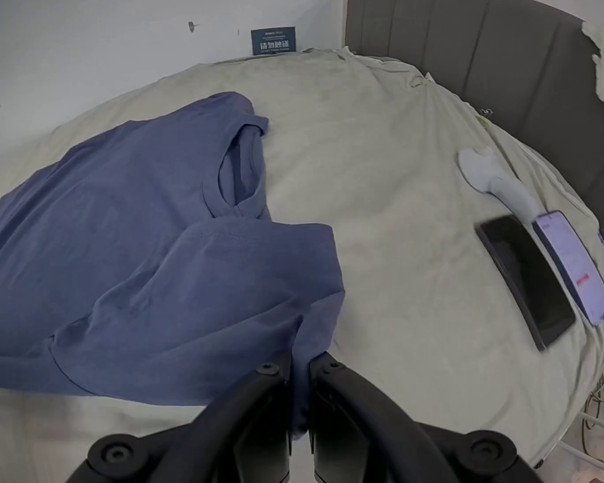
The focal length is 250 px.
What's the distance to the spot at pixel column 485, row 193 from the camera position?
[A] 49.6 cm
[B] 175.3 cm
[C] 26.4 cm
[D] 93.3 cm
[C]

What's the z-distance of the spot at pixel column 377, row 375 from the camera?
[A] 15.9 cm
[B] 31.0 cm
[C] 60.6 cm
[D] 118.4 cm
[A]

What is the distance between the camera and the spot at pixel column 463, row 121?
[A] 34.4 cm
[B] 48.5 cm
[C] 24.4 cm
[A]

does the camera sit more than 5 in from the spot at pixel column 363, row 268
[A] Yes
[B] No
[A]

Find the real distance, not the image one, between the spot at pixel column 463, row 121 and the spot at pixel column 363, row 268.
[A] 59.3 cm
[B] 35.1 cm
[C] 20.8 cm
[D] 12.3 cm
[B]

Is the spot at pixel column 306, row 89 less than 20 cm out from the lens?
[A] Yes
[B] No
[B]

